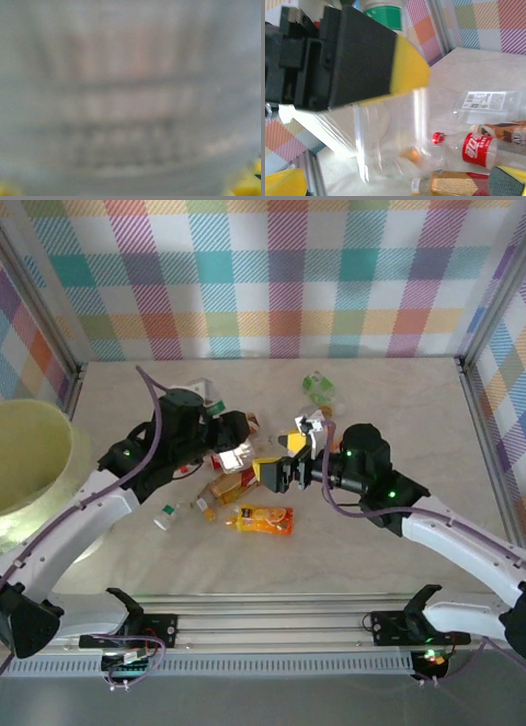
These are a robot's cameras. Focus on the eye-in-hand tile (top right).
Distance the end effector must still advance to draw even with the white label at (485, 102)? Close to 31.5 cm.
Operator question: is the white label at (485, 102) to the gripper's left in this view? True or false? False
